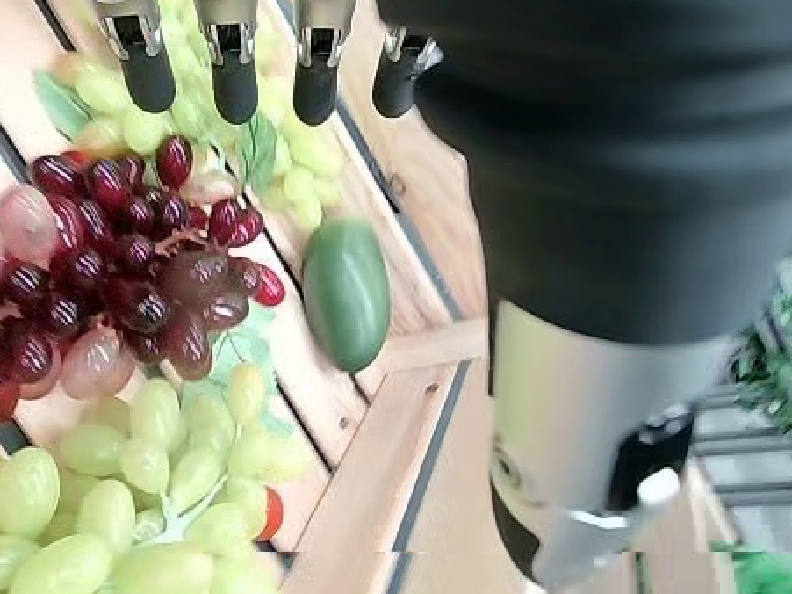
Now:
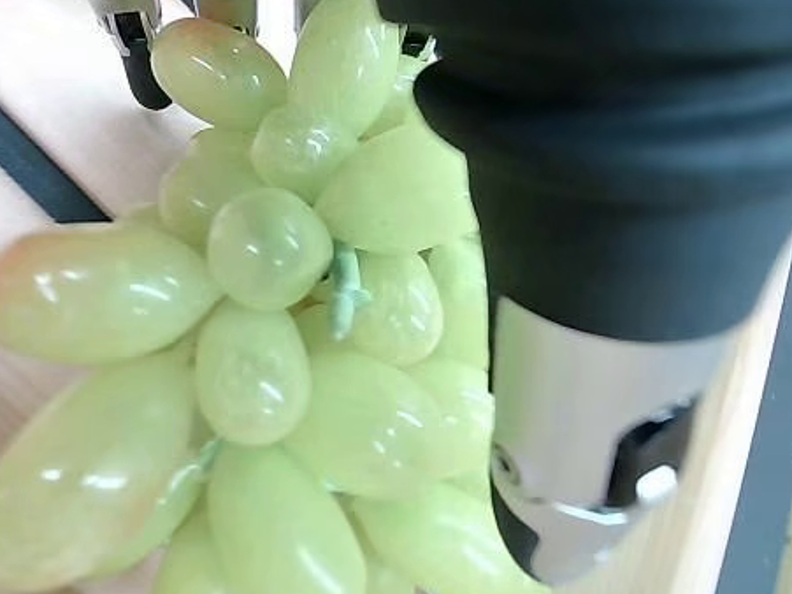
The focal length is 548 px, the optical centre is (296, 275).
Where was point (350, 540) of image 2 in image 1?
out of view
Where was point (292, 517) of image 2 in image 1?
out of view
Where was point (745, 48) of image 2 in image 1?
on the gripper
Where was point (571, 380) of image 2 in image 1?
on the gripper
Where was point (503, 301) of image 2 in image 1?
on the gripper
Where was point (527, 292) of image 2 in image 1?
on the gripper
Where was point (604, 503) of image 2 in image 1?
on the gripper
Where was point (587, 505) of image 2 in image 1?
on the gripper
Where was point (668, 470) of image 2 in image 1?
on the gripper
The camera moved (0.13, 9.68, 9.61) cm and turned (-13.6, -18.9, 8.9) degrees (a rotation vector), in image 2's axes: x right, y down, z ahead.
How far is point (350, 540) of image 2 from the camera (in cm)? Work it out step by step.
Match in image 1: out of view, so can't triangulate
Depth: about 11.3 cm
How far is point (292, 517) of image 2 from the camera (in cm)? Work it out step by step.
Match in image 1: out of view, so can't triangulate
Depth: about 10.9 cm
